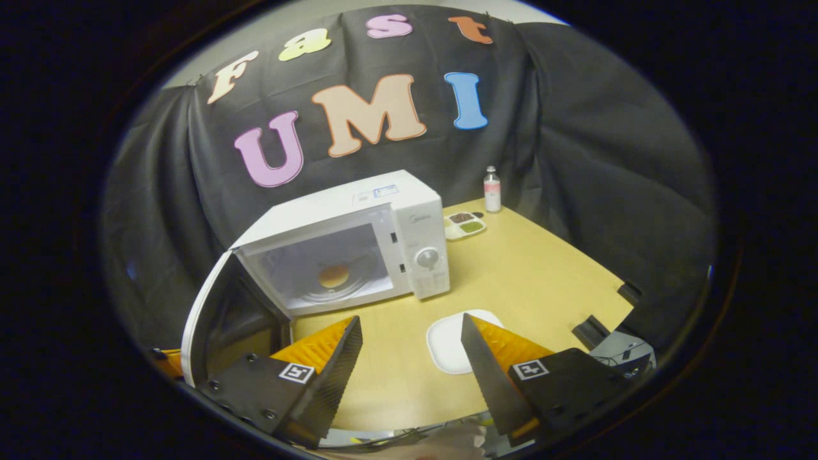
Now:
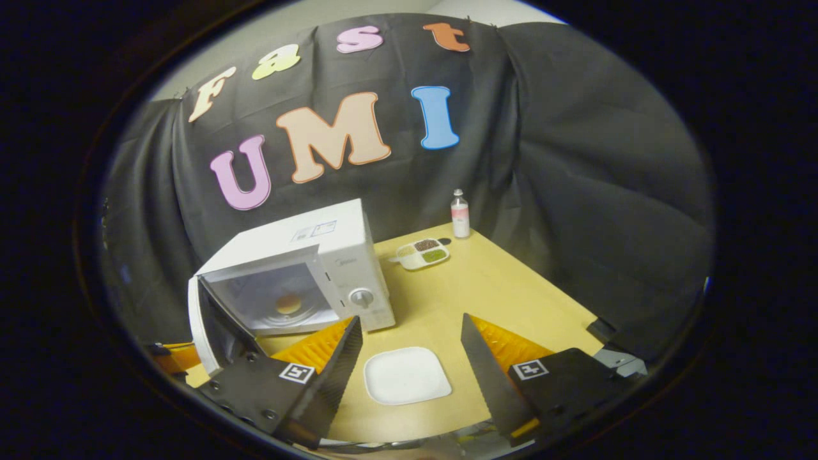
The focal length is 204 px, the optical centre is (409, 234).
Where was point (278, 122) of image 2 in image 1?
[314, 99]
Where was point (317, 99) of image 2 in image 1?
[353, 79]
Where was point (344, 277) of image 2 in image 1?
[415, 235]
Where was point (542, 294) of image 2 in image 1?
[574, 260]
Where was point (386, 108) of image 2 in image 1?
[419, 90]
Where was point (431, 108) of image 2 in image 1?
[462, 92]
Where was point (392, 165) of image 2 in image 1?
[426, 143]
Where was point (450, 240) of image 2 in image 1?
[482, 214]
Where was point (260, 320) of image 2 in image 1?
[300, 297]
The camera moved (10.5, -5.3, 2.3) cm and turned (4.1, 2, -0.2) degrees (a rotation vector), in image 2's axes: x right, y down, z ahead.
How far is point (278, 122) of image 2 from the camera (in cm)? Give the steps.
In image 1: (314, 99)
Lens distortion: too large to triangulate
Estimated depth: about 49.1 cm
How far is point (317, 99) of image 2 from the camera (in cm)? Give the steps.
In image 1: (353, 79)
Lens distortion: too large to triangulate
Estimated depth: about 49.3 cm
